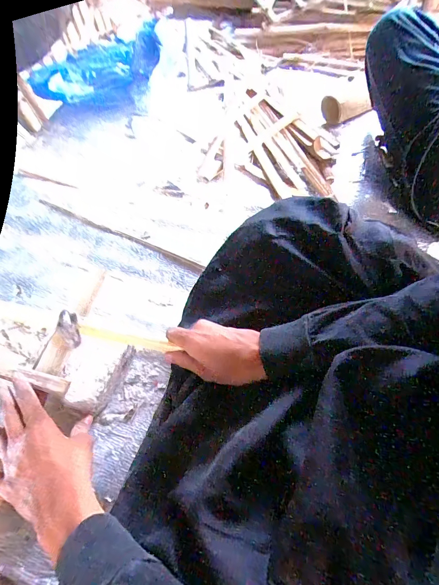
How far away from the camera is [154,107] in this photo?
92.1cm

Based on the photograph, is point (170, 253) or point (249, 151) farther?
point (249, 151)

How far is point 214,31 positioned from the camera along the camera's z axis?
3.752ft

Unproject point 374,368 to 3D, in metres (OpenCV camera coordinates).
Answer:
(0.158, 0.077, 0.319)

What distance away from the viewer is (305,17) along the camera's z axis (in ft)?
3.292

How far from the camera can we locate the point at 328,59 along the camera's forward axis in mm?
1006

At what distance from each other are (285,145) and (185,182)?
27.1cm

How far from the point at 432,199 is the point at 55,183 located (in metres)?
0.859

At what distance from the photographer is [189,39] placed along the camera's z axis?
1087mm

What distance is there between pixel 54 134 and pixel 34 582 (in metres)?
0.985

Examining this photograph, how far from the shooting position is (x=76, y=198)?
76.8cm

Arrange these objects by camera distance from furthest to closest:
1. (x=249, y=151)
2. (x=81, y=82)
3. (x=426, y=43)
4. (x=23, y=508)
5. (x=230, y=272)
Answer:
(x=81, y=82), (x=249, y=151), (x=426, y=43), (x=230, y=272), (x=23, y=508)

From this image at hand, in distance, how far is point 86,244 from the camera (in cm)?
69.5

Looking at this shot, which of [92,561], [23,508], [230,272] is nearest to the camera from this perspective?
[92,561]

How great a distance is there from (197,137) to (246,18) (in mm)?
585

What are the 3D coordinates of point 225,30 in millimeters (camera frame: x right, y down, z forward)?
(20, -947, 1125)

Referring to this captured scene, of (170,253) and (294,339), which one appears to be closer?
(294,339)

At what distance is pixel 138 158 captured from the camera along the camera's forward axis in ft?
2.814

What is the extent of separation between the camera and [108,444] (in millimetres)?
470

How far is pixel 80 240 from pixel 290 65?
869 mm

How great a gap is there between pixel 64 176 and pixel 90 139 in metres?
0.167

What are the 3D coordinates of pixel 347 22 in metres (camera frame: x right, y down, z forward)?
(0.414, -0.873, 1.006)

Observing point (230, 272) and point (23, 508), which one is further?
point (230, 272)
